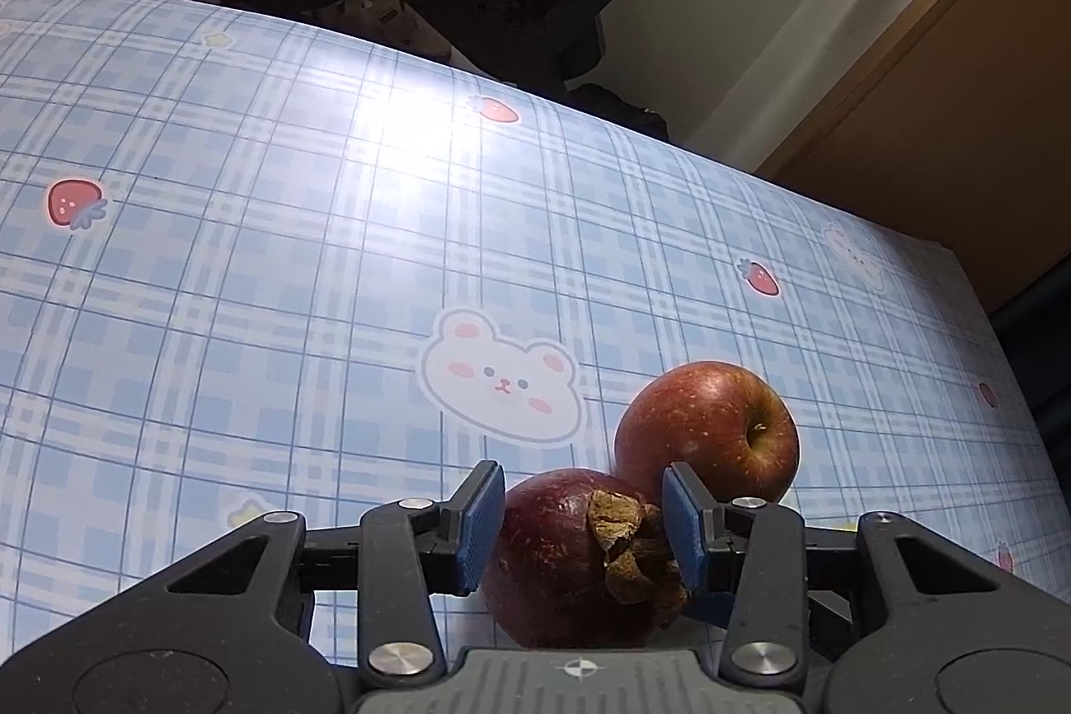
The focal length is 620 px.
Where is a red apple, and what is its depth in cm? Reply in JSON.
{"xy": [711, 414], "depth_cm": 19.6}
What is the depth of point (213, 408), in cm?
17.1
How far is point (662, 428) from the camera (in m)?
0.199
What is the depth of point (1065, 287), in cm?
53.8
